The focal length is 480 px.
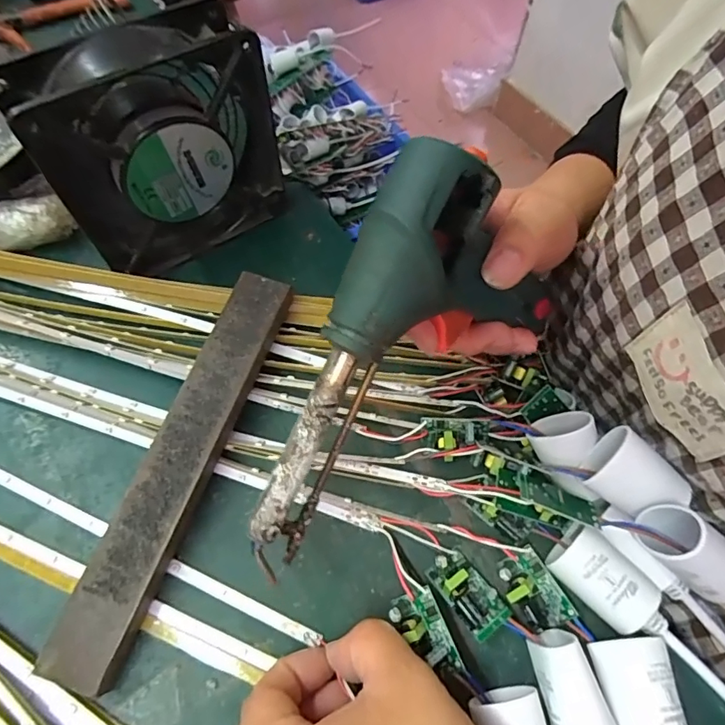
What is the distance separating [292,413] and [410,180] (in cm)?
14.5

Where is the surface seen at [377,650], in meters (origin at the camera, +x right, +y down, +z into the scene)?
(0.006, 0.111, 0.187)

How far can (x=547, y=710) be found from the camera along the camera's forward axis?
0.196 meters

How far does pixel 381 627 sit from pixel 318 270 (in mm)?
212

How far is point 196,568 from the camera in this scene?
0.233m

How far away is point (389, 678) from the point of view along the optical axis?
17.3 cm

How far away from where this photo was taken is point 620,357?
23.5 cm

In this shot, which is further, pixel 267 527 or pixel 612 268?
pixel 612 268

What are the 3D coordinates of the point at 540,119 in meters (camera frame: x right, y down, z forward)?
(0.591, -0.802, 1.584)

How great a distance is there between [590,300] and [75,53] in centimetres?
27.4

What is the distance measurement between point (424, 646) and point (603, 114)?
1.291ft

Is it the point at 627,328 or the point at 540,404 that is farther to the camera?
the point at 540,404

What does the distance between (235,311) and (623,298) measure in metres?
0.196

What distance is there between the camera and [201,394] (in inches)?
9.72

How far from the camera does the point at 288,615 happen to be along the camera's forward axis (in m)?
0.225

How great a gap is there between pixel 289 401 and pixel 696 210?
0.682 ft

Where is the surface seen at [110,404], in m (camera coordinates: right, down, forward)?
(-0.135, 0.023, 0.266)

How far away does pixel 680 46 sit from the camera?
231mm

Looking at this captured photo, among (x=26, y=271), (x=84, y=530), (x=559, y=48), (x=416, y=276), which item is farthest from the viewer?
(x=559, y=48)

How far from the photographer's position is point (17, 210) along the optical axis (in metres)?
0.300

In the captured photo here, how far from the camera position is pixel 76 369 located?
0.924ft

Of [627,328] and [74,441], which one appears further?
[74,441]

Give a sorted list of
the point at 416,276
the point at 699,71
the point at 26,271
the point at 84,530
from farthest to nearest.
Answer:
the point at 26,271, the point at 84,530, the point at 699,71, the point at 416,276
